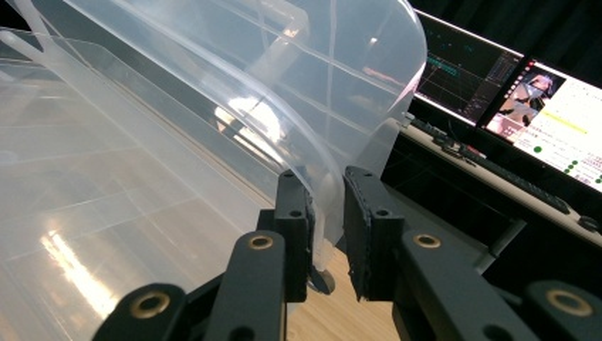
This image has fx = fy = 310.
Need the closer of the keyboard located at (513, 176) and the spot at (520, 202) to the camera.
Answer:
The spot at (520, 202).
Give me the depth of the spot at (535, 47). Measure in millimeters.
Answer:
1312 mm.
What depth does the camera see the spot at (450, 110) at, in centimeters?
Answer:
144.1 cm.
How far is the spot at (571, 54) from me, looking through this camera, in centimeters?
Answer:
127.3 cm.
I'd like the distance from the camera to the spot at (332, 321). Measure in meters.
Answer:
0.342 m.
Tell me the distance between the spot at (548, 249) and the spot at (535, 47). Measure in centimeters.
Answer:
109.6 cm.
